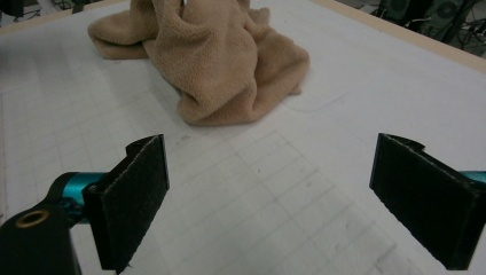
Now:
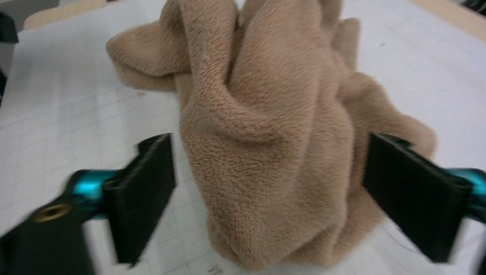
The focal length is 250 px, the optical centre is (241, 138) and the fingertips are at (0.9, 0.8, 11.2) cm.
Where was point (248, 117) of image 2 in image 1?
[192, 27]
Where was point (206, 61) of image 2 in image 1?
[167, 5]
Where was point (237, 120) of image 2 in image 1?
[187, 28]
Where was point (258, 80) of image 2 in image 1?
[196, 13]
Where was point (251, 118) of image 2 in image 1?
[194, 27]
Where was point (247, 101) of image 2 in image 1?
[190, 26]
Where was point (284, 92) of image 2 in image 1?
[210, 16]
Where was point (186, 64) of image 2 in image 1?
[151, 32]
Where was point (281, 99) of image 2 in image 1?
[208, 22]
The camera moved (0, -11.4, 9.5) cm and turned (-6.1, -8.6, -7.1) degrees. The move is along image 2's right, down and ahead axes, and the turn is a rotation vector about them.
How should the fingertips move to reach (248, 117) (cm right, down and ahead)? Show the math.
In image 1: (192, 27)
Lens distortion: small
Corrected for the turn = (192, 27) rotated by (6.1, 8.6, 7.1) degrees = (245, -8)
Disparity in y = -8 - 117 = -125 px
Pixels from centre = -8 - 138 = -146 px
Depth = (focal length · move down - pixels from centre · move ahead) / disparity = (250 · (-11.4) - (-146) · 9.5) / (-125) = (-2850 - (-1387)) / (-125) = -1463 / (-125) = 11.7 cm
Right of the camera = (x - centre x) · depth / focal length = (248 - 241) · 11.7 / 250 = 0.3 cm
Down from the camera = (y - centre y) · depth / focal length = (117 - 138) · 11.7 / 250 = -1.0 cm
Offset = (right, down, depth) - fingertips = (0.3, -1.0, 11.7) - (0.9, 0.8, 11.2) = (-0.6, -1.8, 0.5) cm
Between the fingers? maybe
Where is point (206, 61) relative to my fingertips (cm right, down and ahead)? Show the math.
In image 1: (167, 5)
Lens distortion: small
Corrected for the turn = (167, 5) rotated by (6.1, 8.6, 7.1) degrees = (222, -33)
Disparity in y = -33 - 61 = -94 px
Pixels from centre = -33 - 138 = -171 px
Depth = (focal length · move down - pixels from centre · move ahead) / disparity = (250 · (-11.4) - (-171) · 9.5) / (-94) = (-2850 - (-1624.5)) / (-94) = -1225.5 / (-94) = 13.0 cm
Right of the camera = (x - centre x) · depth / focal length = (206 - 241) · 13.0 / 250 = -1.8 cm
Down from the camera = (y - centre y) · depth / focal length = (61 - 138) · 13.0 / 250 = -4.0 cm
Offset = (right, down, depth) - fingertips = (-1.8, -4.0, 13.0) - (0.9, 0.8, 11.2) = (-2.7, -4.8, 1.8) cm
Between the fingers? no
